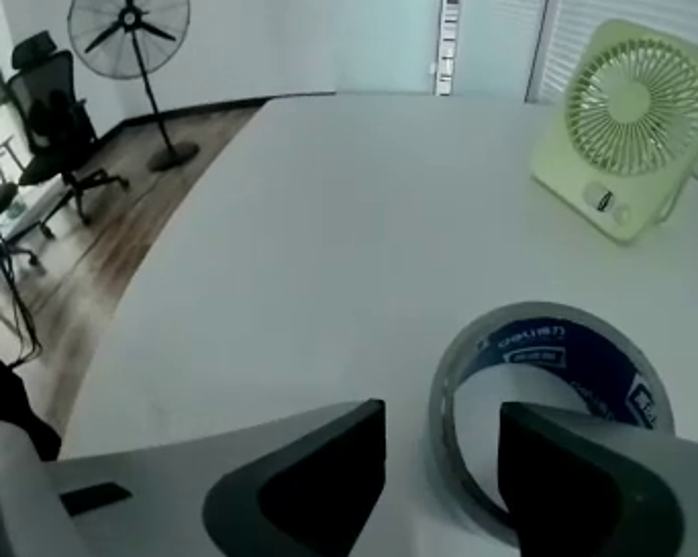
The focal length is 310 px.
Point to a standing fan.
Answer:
[129, 27]

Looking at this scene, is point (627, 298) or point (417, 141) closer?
point (627, 298)

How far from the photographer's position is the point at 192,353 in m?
0.173

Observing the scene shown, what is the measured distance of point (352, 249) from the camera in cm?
20.6

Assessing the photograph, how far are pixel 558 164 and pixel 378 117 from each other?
0.230 metres

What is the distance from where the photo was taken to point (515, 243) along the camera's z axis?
188 millimetres

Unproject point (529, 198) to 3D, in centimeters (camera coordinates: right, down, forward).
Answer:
(14.6, -6.5, 21.6)

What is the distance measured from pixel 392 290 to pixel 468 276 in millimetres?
47

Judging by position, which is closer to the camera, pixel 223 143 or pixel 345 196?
pixel 345 196

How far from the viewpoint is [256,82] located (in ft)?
7.982

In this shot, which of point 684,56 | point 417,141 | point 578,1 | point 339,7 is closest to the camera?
point 684,56

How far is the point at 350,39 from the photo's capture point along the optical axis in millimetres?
2035

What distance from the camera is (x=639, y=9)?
0.240 meters

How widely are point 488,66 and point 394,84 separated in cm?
156.8

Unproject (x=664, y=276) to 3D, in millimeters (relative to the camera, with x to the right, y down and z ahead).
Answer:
(221, 5, 145)

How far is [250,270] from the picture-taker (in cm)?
20.8

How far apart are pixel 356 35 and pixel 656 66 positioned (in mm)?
2560

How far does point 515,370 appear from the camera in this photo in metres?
0.128

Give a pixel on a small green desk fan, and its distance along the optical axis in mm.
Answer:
(633,127), 136 mm
